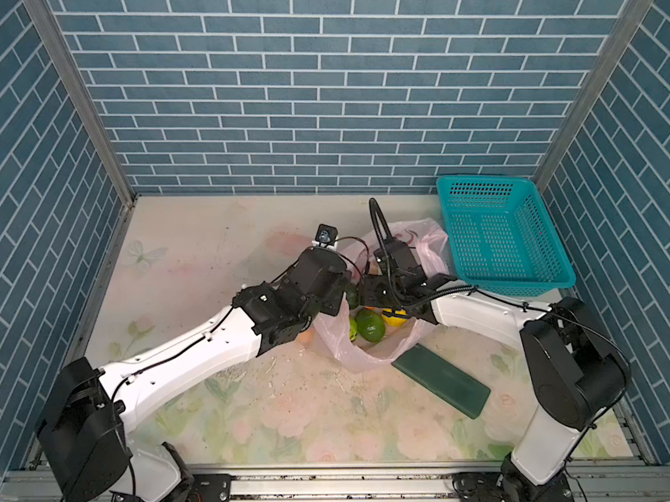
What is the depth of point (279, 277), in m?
0.623
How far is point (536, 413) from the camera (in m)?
0.563
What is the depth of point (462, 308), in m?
0.623
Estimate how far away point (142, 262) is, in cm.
108.8
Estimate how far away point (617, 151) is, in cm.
93.5
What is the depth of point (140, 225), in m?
1.181
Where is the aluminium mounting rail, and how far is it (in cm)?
(441, 483), 78.5 cm
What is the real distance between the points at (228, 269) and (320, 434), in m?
0.457
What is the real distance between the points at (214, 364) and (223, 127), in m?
0.744
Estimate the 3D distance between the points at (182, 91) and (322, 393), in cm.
76.3
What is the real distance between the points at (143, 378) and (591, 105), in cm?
112.1
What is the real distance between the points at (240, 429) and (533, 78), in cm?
101.5
